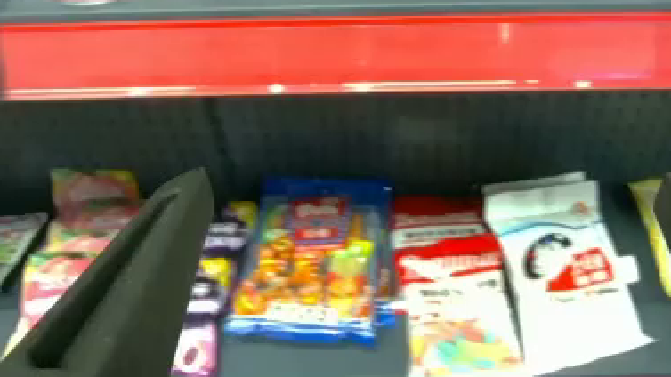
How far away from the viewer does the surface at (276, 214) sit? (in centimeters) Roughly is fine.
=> Around 73cm
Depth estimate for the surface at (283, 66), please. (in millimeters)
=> Around 322mm
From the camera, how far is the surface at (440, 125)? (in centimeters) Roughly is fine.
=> Around 72cm
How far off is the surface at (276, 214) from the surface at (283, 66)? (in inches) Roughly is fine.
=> Around 17in
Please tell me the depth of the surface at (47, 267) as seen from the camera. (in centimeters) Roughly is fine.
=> Around 71cm
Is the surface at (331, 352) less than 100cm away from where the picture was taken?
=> Yes
